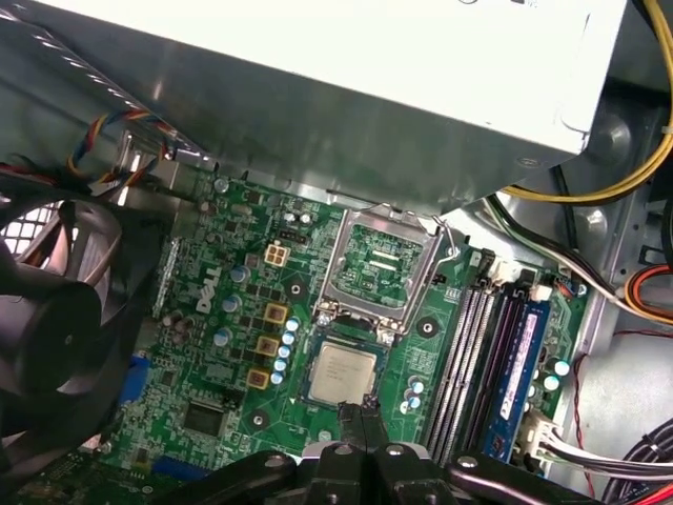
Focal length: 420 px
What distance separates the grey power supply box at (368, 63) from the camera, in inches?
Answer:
3.4 inches.
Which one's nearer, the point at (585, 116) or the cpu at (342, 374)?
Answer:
The point at (585, 116).
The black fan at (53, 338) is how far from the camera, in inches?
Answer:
4.9 inches.
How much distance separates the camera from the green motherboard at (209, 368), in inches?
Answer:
9.0 inches.
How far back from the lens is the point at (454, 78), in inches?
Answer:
3.4 inches.
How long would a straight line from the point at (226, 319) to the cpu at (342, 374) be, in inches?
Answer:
2.8 inches.
